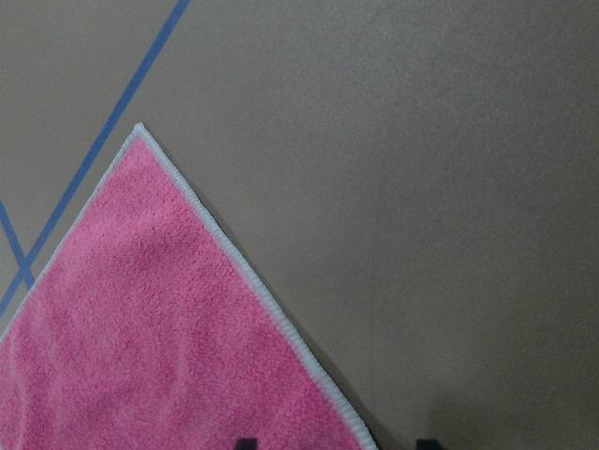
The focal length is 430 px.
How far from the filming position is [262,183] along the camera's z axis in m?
0.210

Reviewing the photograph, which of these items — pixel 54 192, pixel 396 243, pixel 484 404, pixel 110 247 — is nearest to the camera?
pixel 484 404

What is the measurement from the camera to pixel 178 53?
25.9cm

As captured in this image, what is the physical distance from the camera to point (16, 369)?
302 millimetres

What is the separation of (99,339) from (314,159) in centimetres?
16.9

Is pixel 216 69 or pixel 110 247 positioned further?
pixel 110 247

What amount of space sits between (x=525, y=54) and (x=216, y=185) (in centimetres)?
14.9

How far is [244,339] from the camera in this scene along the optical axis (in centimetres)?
19.7

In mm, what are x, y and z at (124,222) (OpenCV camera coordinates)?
(-104, 0, 258)

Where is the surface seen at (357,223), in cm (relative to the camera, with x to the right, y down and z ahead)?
(2.4, 0.0, 18.0)

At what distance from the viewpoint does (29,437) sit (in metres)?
0.280

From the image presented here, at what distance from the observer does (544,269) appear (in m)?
0.142

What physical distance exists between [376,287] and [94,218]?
19.6 centimetres

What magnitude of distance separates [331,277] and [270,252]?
0.034 meters

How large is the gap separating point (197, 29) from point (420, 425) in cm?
23.3

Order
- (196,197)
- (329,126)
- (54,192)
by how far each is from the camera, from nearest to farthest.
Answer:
(329,126) → (196,197) → (54,192)

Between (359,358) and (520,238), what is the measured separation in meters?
0.075

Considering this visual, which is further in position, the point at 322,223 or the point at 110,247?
the point at 110,247

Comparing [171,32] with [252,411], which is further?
[171,32]

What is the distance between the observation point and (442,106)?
0.167 meters

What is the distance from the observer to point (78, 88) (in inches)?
12.39

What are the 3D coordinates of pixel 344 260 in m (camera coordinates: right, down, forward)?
(0.019, 0.015, 0.181)

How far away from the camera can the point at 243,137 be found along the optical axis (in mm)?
221
